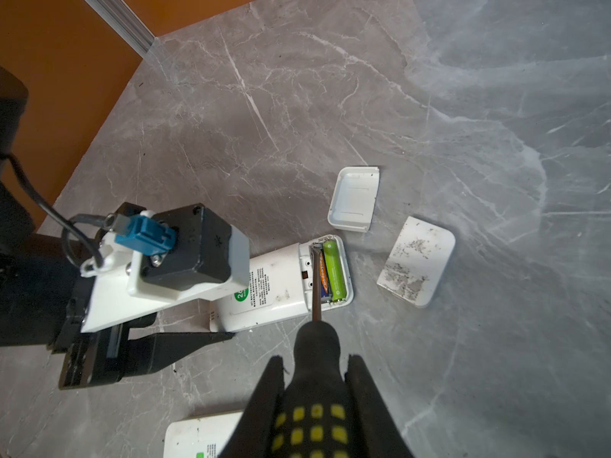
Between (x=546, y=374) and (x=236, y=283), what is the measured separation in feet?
0.575

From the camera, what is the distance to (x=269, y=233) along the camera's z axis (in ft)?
0.850

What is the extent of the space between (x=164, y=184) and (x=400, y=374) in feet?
1.197

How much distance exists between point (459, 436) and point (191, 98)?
1.682ft

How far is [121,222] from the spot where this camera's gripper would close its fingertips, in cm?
8.9

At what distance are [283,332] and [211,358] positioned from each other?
75 millimetres

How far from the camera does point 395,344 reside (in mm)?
176

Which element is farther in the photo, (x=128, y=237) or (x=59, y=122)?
(x=59, y=122)

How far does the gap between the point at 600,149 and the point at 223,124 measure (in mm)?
384

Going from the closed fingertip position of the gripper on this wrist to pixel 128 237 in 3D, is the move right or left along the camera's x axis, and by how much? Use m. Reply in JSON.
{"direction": "left", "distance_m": 0.070}

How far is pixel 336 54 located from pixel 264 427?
35.7 centimetres

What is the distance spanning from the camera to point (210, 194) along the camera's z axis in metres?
0.321

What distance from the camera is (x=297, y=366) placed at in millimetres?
81

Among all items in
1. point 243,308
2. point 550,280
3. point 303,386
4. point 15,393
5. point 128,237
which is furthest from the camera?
point 15,393

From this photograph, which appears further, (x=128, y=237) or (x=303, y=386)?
(x=128, y=237)

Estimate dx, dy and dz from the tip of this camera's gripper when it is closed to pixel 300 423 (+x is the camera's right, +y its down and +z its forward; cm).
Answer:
(-0.4, -0.4, -3.3)

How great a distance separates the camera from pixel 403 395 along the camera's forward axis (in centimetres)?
16.4

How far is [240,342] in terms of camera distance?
0.229m

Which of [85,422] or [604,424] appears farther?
[85,422]

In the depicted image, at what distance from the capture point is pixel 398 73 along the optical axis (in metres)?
0.261

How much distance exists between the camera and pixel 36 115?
0.498 m

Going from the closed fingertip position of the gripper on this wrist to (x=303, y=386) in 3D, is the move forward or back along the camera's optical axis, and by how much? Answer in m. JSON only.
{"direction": "back", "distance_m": 0.024}

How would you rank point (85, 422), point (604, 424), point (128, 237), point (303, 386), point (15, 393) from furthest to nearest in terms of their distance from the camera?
point (15, 393)
point (85, 422)
point (604, 424)
point (128, 237)
point (303, 386)

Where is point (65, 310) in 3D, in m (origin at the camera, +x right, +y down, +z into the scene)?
(-0.131, 0.042, 0.147)

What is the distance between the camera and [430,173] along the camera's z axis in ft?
0.682

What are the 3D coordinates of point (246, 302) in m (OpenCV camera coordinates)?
(-0.048, 0.057, 0.218)

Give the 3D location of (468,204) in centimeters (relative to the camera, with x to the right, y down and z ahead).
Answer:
(12.2, -1.7, 18.6)
